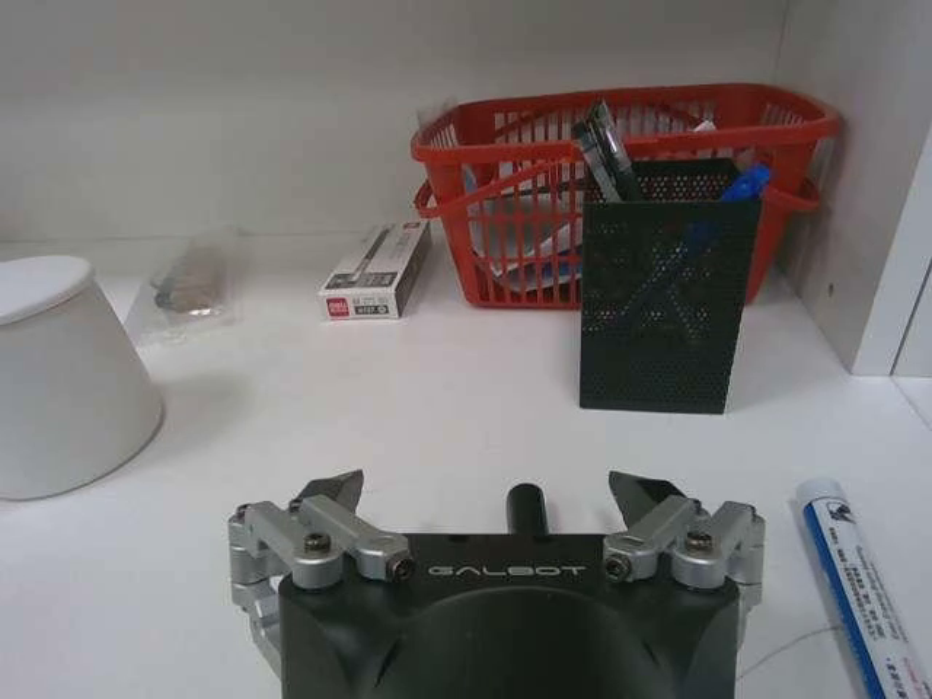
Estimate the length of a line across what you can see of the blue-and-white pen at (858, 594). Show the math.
Actual span ≈ 1.7 cm
Opposite edges: (835, 604), (883, 584)
Span in pixels = √((883 - 835)² + (604 - 584)²) = 52 px
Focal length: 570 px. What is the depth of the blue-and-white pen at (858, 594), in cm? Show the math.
Depth = focal length · actual span / span in pixels = 570 · 1.7 / 52 = 18.6 cm
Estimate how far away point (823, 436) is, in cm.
26.5
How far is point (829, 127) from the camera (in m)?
0.299
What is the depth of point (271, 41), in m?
0.495
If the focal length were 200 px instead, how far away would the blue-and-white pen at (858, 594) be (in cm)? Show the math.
Depth = focal length · actual span / span in pixels = 200 · 1.7 / 52 = 6.5 cm
